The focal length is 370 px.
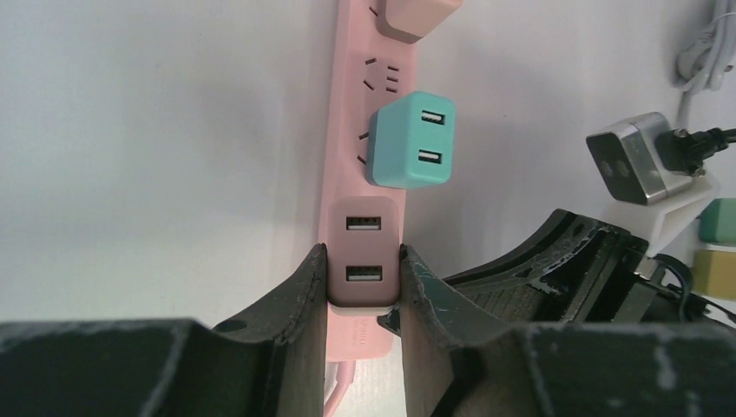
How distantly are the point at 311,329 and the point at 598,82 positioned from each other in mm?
358

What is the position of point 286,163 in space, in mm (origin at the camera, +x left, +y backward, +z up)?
(47, -213, 26)

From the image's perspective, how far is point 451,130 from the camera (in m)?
0.168

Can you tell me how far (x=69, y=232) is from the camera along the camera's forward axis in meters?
0.170

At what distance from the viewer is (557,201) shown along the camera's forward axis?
30.7 centimetres

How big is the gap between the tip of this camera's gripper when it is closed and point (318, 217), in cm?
7.8

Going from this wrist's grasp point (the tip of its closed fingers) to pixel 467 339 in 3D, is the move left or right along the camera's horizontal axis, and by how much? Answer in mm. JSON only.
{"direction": "right", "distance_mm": 19}

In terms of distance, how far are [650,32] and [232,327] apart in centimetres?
46.4

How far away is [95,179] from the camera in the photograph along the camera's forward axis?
17.5 centimetres

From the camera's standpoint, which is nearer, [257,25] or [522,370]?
[522,370]

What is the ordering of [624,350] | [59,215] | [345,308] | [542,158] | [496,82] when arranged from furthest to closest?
1. [542,158]
2. [496,82]
3. [59,215]
4. [345,308]
5. [624,350]

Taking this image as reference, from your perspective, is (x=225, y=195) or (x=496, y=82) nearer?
(x=225, y=195)

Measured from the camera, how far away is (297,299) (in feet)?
0.299

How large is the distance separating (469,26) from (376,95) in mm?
119

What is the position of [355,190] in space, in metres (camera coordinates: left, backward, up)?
(0.008, -0.198, 0.010)

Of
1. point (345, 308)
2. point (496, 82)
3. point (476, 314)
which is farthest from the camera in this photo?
point (496, 82)

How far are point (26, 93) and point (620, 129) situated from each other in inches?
10.56

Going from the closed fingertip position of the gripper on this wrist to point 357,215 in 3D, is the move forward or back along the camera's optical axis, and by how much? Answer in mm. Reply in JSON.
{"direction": "back", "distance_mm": 19}

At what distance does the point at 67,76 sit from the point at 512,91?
27.7cm

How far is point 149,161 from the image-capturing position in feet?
0.604

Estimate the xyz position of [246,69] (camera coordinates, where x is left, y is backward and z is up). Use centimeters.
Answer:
(6.7, -20.4, 7.7)

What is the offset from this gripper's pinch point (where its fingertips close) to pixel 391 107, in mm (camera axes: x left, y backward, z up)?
(-12, -28, 67)

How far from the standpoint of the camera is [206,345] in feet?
0.125

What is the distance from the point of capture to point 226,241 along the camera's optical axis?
199 millimetres

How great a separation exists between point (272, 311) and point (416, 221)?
175 mm

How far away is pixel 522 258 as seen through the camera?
19.8 cm
